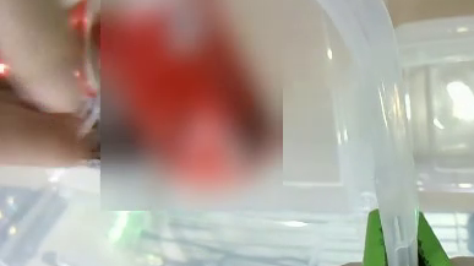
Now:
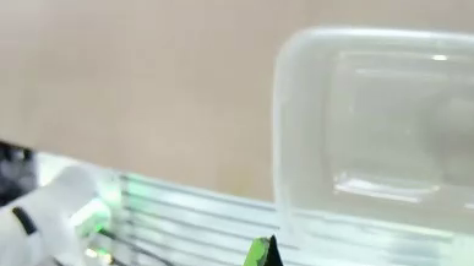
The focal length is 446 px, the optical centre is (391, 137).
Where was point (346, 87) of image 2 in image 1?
[416, 75]
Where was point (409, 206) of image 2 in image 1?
out of view
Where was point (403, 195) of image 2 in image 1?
out of view
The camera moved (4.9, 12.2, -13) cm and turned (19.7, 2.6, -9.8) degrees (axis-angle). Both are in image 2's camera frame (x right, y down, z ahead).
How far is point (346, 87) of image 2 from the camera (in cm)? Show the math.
In image 1: (416, 75)
Lens distortion: small
Corrected for the turn = (416, 75) rotated by (-19.7, -2.6, 9.8) degrees = (393, 233)
Parallax in y = 233 - 87 = 146 px
Pixels from centre = 233 - 137 = 96 px
Depth = (focal length * move down - pixels from centre * move ahead) / parallax = (446 * 12.2 - 96 * (-13)) / 146 = (5441.2 - (-1248)) / 146 = 6689.2 / 146 = 45.8 cm
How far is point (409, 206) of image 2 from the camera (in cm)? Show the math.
In image 1: out of view, so can't triangulate
Depth by eye: about 48.7 cm
